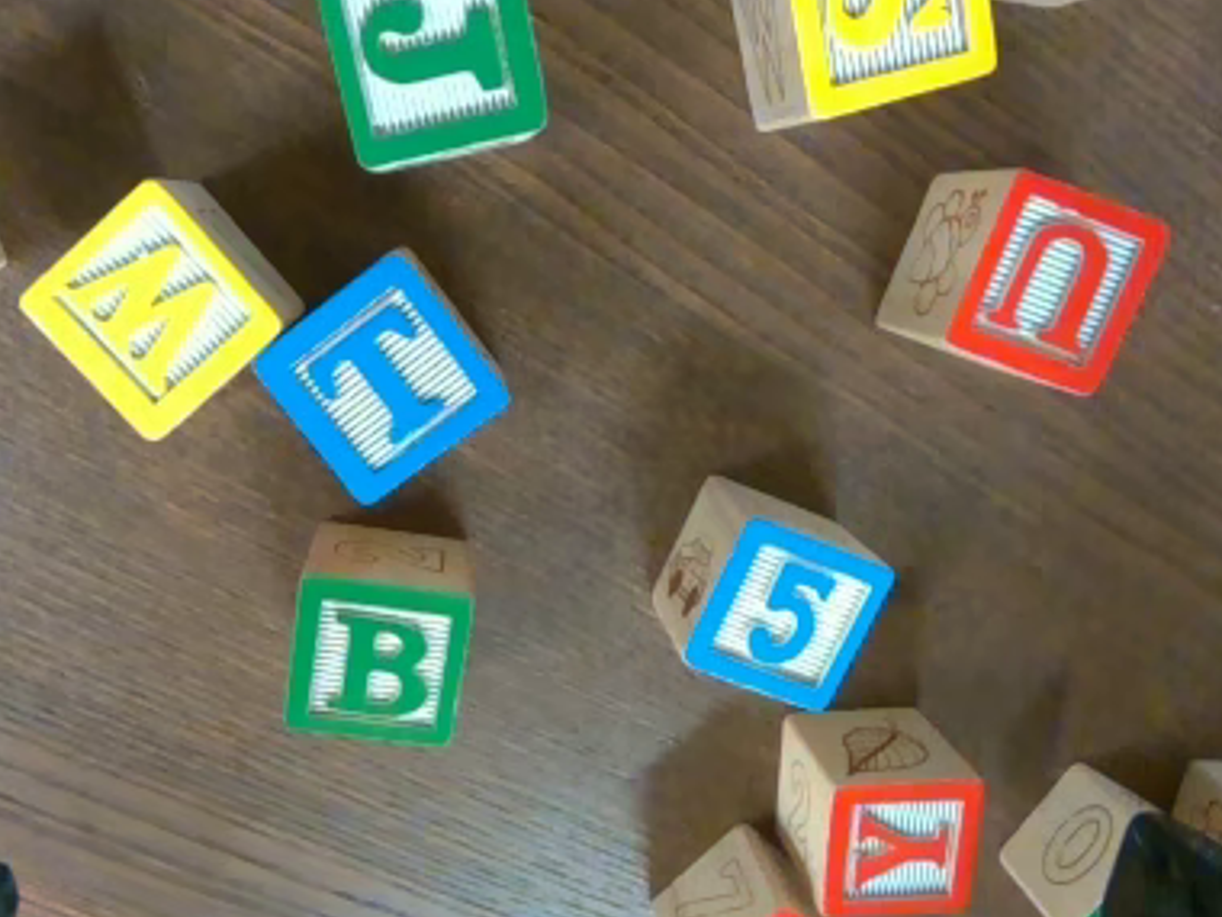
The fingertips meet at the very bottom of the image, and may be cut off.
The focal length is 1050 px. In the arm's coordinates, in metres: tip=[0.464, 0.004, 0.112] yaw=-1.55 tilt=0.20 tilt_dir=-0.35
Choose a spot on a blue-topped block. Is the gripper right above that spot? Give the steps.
Blue-topped block: at (381, 378)
Going straight down, the gripper lands at: (483, 558)
Error right in the picture ~ -0.017 m
Error up in the picture ~ 0.036 m
Picture right, in the arm's axes = (cos(yaw), sin(yaw)) = (cos(-1.55), sin(-1.55)) = (0.021, -1.000)
Picture up, in the arm's axes = (-sin(yaw), cos(yaw)) = (1.000, 0.021)
Move = error right * picture right + error up * picture up = -0.017 * (0.021, -1.000) + 0.036 * (1.000, 0.021) = (0.036, 0.018) m
New position = tip + move = (0.464, 0.004) + (0.036, 0.018) = (0.500, 0.022) m
Length of the move = sqrt(0.036**2 + 0.018**2) = 0.040 m
Lined up (within 0.02 m)? 0.040 >= 0.02, so no
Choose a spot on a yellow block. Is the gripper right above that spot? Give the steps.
Yellow block: at (152, 313)
Going straight down, the gripper lands at: (483, 558)
Error right in the picture ~ -0.052 m
Error up in the picture ~ 0.046 m
Picture right, in the arm's axes = (cos(yaw), sin(yaw)) = (cos(-1.55), sin(-1.55)) = (0.021, -1.000)
Picture up, in the arm's axes = (-sin(yaw), cos(yaw)) = (1.000, 0.021)
Move = error right * picture right + error up * picture up = -0.052 * (0.021, -1.000) + 0.046 * (1.000, 0.021) = (0.045, 0.053) m
New position = tip + move = (0.464, 0.004) + (0.045, 0.053) = (0.509, 0.057) m
Length of the move = sqrt(0.045**2 + 0.053**2) = 0.070 m
Lined up (within 0.02 m)? 0.070 >= 0.02, so no
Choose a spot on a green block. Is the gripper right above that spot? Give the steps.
Green block: at (422, 8)
Going straight down, the gripper lands at: (483, 558)
Error right in the picture ~ -0.009 m
Error up in the picture ~ 0.091 m
Picture right, in the arm's axes = (cos(yaw), sin(yaw)) = (cos(-1.55), sin(-1.55)) = (0.021, -1.000)
Picture up, in the arm's axes = (-sin(yaw), cos(yaw)) = (1.000, 0.021)
Move = error right * picture right + error up * picture up = -0.009 * (0.021, -1.000) + 0.091 * (1.000, 0.021) = (0.091, 0.011) m
New position = tip + move = (0.464, 0.004) + (0.091, 0.011) = (0.555, 0.015) m
Length of the move = sqrt(0.091**2 + 0.011**2) = 0.092 m
Lined up (within 0.02 m)? 0.092 >= 0.02, so no
